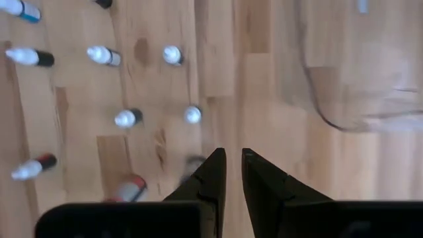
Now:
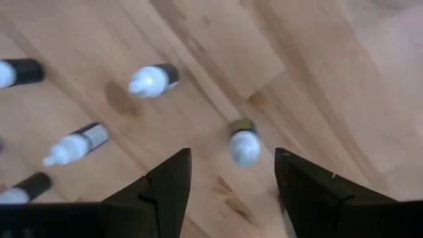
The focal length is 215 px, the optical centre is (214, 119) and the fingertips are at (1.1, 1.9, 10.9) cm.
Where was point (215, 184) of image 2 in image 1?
[158, 133]
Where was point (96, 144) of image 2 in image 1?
[112, 63]
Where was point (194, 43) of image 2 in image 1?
[201, 54]
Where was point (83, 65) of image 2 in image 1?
[135, 18]
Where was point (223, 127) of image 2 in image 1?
[185, 102]
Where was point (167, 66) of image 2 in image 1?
[181, 54]
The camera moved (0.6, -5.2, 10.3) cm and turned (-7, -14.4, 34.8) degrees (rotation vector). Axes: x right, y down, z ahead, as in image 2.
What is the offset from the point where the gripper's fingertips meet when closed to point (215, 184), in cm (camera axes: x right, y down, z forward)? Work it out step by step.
Same point in image 1: (158, 133)
Lens distortion: small
With the camera's turn undone = (158, 133) rotated by (7, 14.4, -34.8) degrees = (220, 121)
Disparity in y = 121 − 184 = -63 px
Pixels from centre = 121 − 119 = 2 px
Depth = (focal length × move down − pixels from centre × move ahead) ÷ disparity = (215 × (-5.2) − 2 × 10.3) ÷ (-63) = (-1118 − 20.6) ÷ (-63) = -1138.6 ÷ (-63) = 18.1 cm
Right of the camera = (x − centre x) × depth ÷ focal length = (215 − 214) × 18.1 ÷ 215 = 0.1 cm
Down from the camera = (y − centre y) × depth ÷ focal length = (184 − 119) × 18.1 ÷ 215 = 5.5 cm
From the fingertips = (right, down, depth) − fingertips = (0.1, 5.5, 18.1) − (1.1, 1.9, 10.9) = (-1.0, 3.6, 7.2) cm
Between the fingers? no
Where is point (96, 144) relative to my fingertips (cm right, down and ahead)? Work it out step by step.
Same point in image 1: (112, 63)
Lens distortion: small
With the camera's turn undone = (112, 63) rotated by (7, 14.4, -34.8) degrees = (148, 91)
Disparity in y = 91 − 144 = -53 px
Pixels from centre = 91 − 119 = -28 px
Depth = (focal length × move down − pixels from centre × move ahead) ÷ disparity = (215 × (-5.2) − (-28) × 10.3) ÷ (-53) = (-1118 − (-288.4)) ÷ (-53) = -829.6 ÷ (-53) = 15.7 cm
Right of the camera = (x − centre x) × depth ÷ focal length = (96 − 214) × 15.7 ÷ 215 = -8.6 cm
Down from the camera = (y − centre y) × depth ÷ focal length = (144 − 119) × 15.7 ÷ 215 = 1.8 cm
From the fingertips = (right, down, depth) − fingertips = (-8.6, 1.8, 15.7) − (1.1, 1.9, 10.9) = (-9.7, -0.1, 4.8) cm
Between the fingers? no
